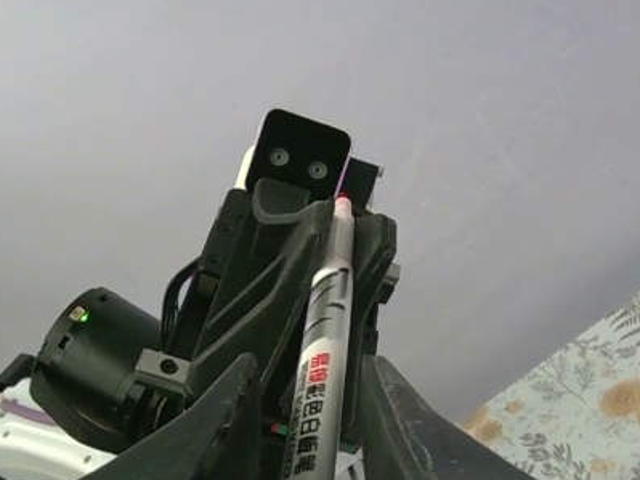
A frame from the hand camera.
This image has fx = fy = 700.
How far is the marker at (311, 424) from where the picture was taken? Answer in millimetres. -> About 131 mm
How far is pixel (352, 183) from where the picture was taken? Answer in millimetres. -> About 317 mm
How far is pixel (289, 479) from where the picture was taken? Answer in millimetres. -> About 123 mm
